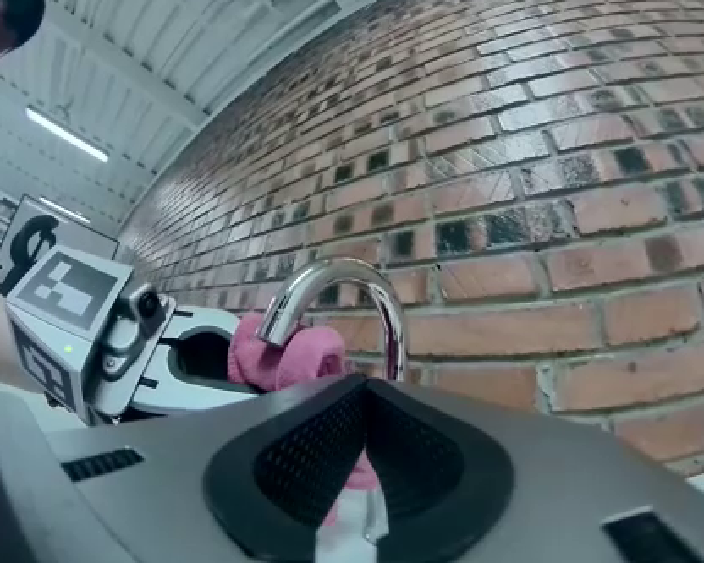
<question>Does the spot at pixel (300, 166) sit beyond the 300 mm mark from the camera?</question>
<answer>yes</answer>
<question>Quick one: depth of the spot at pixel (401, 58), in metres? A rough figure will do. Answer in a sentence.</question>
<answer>The spot at pixel (401, 58) is at a depth of 0.49 m.</answer>
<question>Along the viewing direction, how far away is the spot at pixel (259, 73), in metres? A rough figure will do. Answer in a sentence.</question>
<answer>In this image, the depth of the spot at pixel (259, 73) is roughly 1.27 m.</answer>
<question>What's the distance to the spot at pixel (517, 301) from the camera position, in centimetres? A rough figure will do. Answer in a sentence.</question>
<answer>Seen from the camera, the spot at pixel (517, 301) lies at a depth of 25 cm.</answer>
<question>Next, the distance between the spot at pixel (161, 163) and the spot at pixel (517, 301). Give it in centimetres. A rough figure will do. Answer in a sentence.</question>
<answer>A string stretched from the spot at pixel (161, 163) to the spot at pixel (517, 301) would measure 397 cm.</answer>
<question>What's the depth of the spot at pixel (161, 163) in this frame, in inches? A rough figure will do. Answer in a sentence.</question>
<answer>Looking through the camera, the spot at pixel (161, 163) is about 108 in away.</answer>
